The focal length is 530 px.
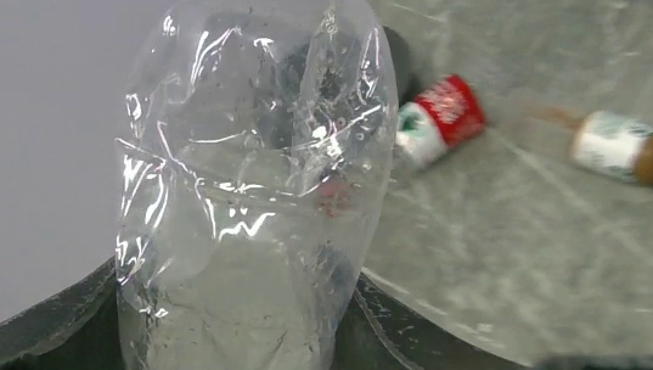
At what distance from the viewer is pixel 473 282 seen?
50.3 cm

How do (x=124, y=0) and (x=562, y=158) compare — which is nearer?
(x=562, y=158)

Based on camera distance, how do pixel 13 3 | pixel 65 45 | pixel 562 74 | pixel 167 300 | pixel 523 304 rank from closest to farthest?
1. pixel 167 300
2. pixel 523 304
3. pixel 13 3
4. pixel 65 45
5. pixel 562 74

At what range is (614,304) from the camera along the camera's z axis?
1.486 feet

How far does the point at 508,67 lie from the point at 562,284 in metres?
0.269

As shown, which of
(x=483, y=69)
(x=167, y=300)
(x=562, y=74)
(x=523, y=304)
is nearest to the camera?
(x=167, y=300)

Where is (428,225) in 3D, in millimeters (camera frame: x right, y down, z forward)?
(102, 42, 554)

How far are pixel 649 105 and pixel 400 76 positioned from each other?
0.238m

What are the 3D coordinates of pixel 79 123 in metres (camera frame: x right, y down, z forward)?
(-0.299, -0.075, 0.605)

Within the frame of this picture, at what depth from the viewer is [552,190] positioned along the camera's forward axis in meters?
0.528

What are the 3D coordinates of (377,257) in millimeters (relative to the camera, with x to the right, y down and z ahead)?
(51, 75, 554)

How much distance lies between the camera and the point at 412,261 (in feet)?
1.763

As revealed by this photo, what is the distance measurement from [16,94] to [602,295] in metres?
0.604

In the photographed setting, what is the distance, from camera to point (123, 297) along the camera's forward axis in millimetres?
104

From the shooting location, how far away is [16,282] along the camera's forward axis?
61.0cm

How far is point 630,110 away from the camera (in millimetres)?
547

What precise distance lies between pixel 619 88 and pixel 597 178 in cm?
11.0

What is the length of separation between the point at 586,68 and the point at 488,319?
29.6cm

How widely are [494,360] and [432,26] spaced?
2.261 feet

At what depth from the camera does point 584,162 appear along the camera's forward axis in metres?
0.502

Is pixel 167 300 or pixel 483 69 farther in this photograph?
pixel 483 69

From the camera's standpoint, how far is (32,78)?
54.8 cm

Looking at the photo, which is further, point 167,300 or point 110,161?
point 110,161
